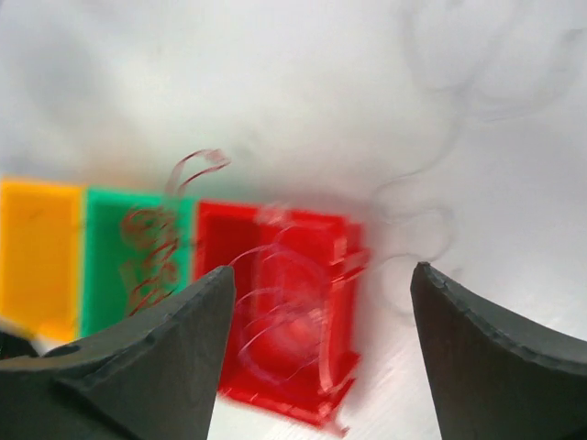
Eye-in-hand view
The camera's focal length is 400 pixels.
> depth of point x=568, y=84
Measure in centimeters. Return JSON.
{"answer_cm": 25.6}
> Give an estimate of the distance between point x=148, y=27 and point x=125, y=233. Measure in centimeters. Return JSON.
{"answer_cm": 21.5}
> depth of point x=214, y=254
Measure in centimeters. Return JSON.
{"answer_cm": 31.2}
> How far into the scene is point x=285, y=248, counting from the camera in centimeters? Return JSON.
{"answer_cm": 33.0}
